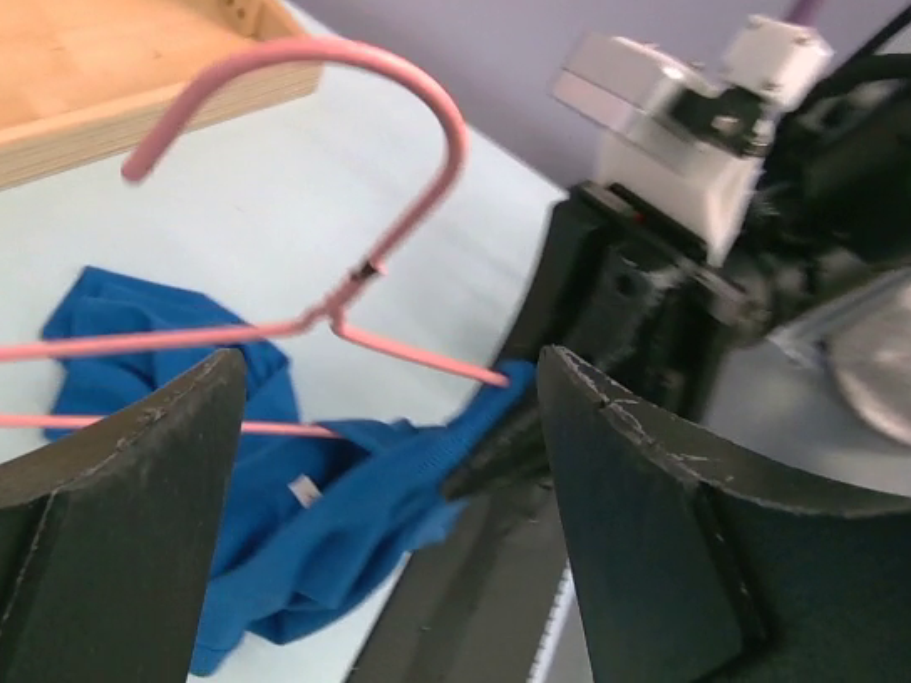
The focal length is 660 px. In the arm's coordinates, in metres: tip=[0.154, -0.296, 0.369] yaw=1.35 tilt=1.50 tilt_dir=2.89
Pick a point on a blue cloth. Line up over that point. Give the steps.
Blue cloth: pixel (297, 561)
Going straight down, the gripper lands at: (259, 550)
Gap right in the picture ≈ 0.018 m
Gap up in the picture ≈ -0.002 m
Picture right, in the arm's axes = (cos(yaw), sin(yaw)) = (cos(1.35), sin(1.35)) = (0.219, 0.976)
Picture up, in the arm's axes = (-sin(yaw), cos(yaw)) = (-0.976, 0.219)
Move = gap right × picture right + gap up × picture up = 0.018 × (0.219, 0.976) + (-0.002) × (-0.976, 0.219) = (0.006, 0.017) m
New position = tip + move = (0.154, -0.296) + (0.006, 0.017) = (0.160, -0.279) m
Length of the move = √(0.006² + 0.017²) = 0.018 m
Lined up before the move (within 0.02 m)? 0.018 < 0.02, so yes
